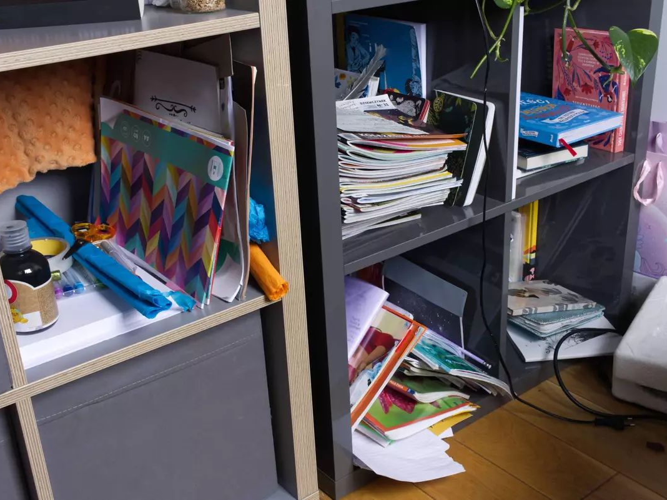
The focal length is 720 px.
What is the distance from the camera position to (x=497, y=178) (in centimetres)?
122

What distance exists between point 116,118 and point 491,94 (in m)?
0.59

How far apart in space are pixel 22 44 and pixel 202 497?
0.66 m

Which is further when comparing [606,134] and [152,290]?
[606,134]

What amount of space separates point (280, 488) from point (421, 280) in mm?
487

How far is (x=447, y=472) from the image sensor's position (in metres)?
1.18

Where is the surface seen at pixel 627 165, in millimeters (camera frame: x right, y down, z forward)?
(575, -165, 1404)

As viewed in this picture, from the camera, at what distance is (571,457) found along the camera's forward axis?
4.05 ft

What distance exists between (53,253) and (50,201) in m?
0.16

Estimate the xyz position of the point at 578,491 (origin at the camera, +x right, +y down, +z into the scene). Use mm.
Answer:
(395, 389, 1157)

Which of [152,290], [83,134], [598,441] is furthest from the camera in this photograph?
[598,441]

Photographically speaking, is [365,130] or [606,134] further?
[606,134]

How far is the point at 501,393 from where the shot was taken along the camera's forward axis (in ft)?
4.45

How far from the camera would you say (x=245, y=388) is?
3.34ft

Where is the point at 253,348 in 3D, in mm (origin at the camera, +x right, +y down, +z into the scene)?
(-113, 139, 1009)

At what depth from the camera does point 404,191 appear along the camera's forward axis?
1.16m

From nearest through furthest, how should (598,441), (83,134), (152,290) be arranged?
(152,290), (83,134), (598,441)

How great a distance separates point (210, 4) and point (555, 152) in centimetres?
74

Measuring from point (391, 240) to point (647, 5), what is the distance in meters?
0.64

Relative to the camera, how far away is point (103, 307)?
924 millimetres

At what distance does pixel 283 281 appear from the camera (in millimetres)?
962

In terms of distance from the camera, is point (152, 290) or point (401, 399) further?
point (401, 399)

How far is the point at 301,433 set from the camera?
1080mm
